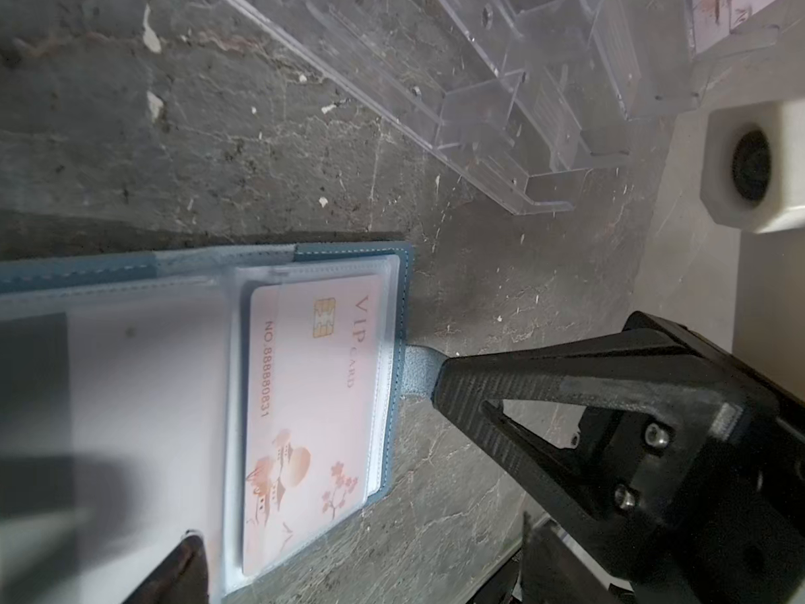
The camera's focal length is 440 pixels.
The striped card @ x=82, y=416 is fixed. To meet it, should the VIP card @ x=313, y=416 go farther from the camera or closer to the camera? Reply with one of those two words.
closer
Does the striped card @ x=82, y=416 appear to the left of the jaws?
yep
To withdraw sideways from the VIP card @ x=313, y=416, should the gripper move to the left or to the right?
right
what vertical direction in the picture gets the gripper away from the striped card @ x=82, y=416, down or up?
down
